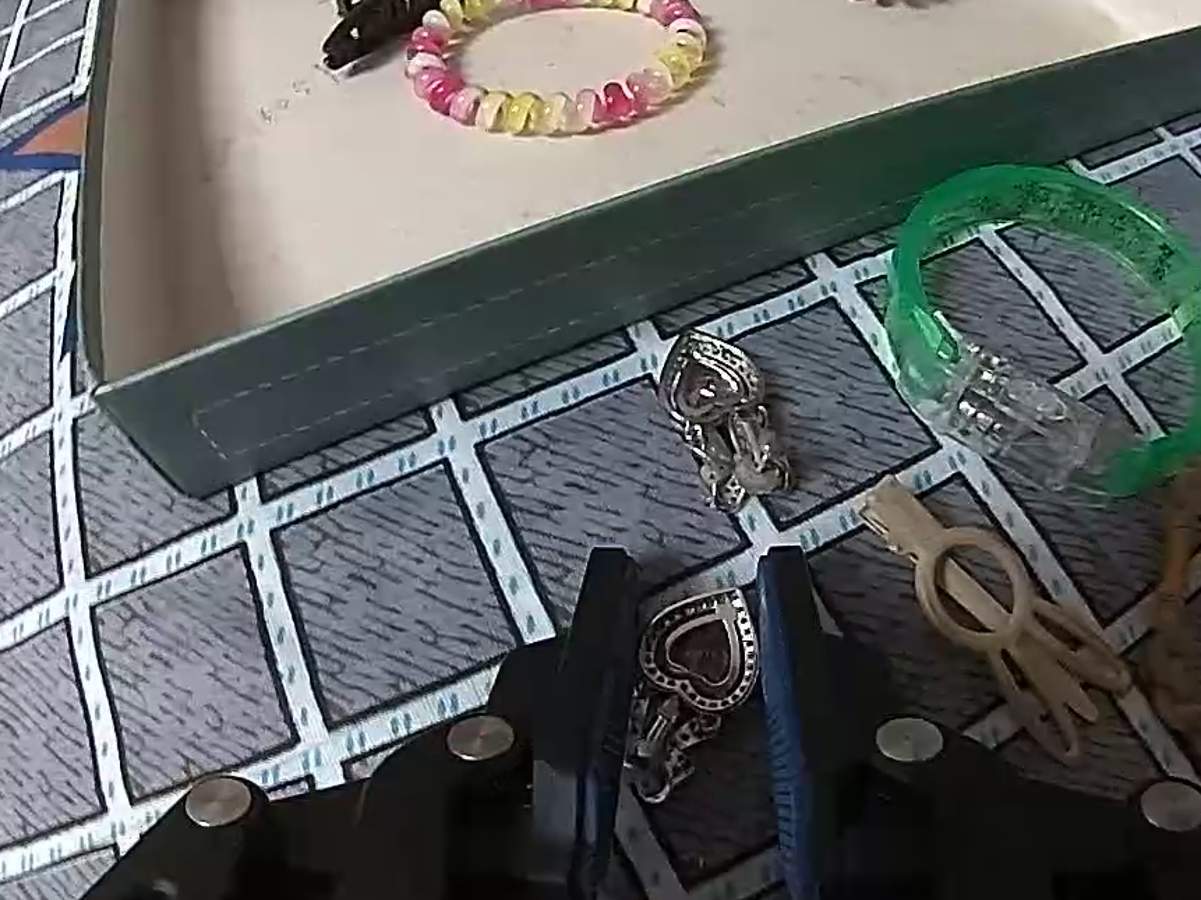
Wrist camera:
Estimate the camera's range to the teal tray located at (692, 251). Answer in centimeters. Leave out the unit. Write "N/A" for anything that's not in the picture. 15.1
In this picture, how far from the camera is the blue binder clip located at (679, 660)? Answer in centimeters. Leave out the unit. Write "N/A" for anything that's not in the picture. N/A
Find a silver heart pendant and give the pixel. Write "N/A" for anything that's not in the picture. (692, 659)
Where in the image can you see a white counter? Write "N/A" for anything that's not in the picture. N/A
